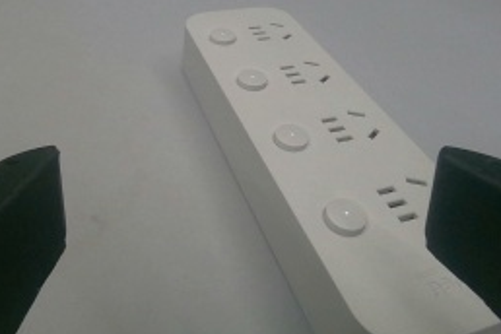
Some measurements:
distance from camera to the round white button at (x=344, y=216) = 147 mm.
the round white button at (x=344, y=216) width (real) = 14 mm.
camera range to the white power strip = 163 mm.
